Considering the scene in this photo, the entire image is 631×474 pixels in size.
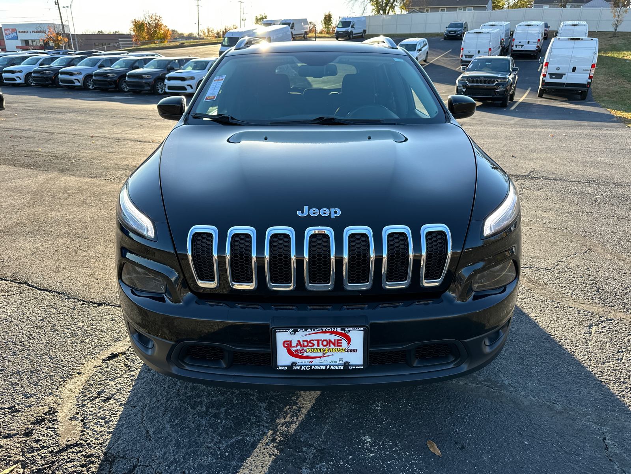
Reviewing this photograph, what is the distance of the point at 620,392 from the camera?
2.60 meters

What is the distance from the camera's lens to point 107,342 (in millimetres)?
3008

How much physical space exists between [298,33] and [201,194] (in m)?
51.7

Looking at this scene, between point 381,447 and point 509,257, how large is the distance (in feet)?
3.54

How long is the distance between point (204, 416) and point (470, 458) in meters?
1.31

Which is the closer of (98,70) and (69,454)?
(69,454)

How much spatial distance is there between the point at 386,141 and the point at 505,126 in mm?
10620

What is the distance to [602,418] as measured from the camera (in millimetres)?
2395

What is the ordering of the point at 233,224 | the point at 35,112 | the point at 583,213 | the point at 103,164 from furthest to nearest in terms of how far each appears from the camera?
the point at 35,112
the point at 103,164
the point at 583,213
the point at 233,224

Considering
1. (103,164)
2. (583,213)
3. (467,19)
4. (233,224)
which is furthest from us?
(467,19)

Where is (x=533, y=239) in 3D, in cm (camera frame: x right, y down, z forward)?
(222, 2, 471)

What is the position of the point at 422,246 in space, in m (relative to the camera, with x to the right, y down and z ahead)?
(0.46, 0.04, 1.98)

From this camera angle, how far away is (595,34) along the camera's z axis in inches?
1694

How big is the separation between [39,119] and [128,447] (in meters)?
13.8

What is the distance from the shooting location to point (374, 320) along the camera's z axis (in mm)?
1929

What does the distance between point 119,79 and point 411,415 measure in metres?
23.2

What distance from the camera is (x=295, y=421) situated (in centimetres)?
235

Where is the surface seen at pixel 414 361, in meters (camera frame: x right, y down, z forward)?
(0.44, 0.55, 2.04)

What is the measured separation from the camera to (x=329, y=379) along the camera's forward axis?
79.4 inches

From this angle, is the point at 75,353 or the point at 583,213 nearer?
the point at 75,353

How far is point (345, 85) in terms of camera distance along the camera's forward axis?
3.46 metres

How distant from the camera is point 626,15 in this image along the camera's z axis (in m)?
44.0
